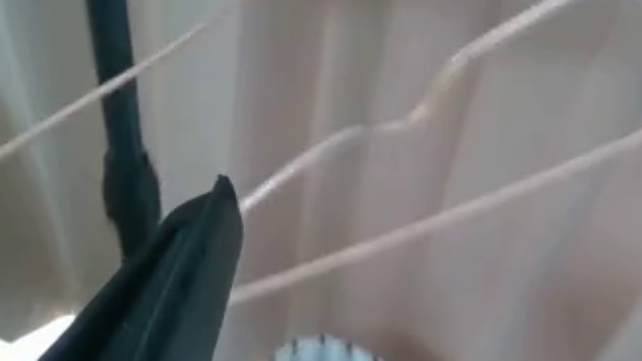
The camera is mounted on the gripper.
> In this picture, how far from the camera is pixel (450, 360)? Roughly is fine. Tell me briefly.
In camera coordinates, pixel (450, 360) has a depth of 1.04 meters.
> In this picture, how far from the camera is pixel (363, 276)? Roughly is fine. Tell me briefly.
In camera coordinates, pixel (363, 276) has a depth of 0.94 meters.
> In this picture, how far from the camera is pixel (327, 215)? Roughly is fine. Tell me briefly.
In camera coordinates, pixel (327, 215) has a depth of 0.86 meters.
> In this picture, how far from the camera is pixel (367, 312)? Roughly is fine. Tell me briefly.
In camera coordinates, pixel (367, 312) has a depth of 0.99 meters.
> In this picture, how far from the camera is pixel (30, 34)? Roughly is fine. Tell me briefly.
In camera coordinates, pixel (30, 34) has a depth of 0.74 meters.
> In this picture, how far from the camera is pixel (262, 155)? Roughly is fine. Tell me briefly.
In camera coordinates, pixel (262, 155) has a depth of 0.80 meters.
